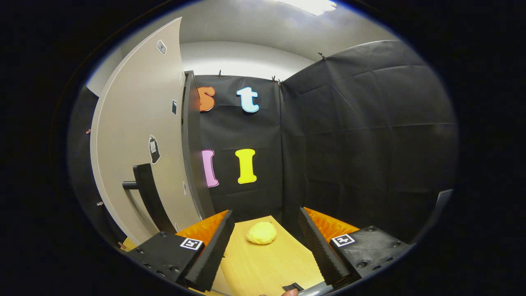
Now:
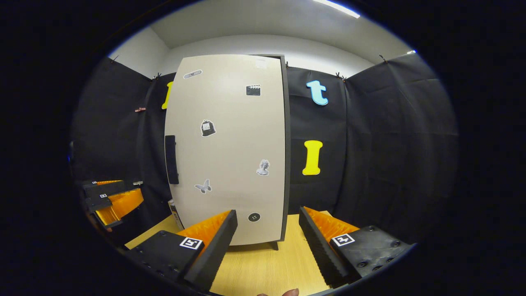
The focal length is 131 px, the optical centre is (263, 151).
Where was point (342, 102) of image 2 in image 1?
[276, 107]
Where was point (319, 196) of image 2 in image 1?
[262, 202]
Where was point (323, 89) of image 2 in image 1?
[254, 95]
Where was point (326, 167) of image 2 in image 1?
[263, 174]
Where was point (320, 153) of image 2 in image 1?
[254, 161]
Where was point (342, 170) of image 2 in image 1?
[282, 174]
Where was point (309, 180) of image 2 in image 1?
[247, 188]
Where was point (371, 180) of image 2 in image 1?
[311, 181]
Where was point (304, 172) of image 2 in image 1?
[239, 181]
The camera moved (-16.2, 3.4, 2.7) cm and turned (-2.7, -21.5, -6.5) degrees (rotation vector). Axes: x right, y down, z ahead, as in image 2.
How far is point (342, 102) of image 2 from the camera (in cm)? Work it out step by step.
In image 1: (276, 107)
Lens distortion: too large to triangulate
Depth ≈ 107.8 cm
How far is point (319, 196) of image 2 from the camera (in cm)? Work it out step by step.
In image 1: (262, 202)
Lens distortion: too large to triangulate
Depth ≈ 109.8 cm
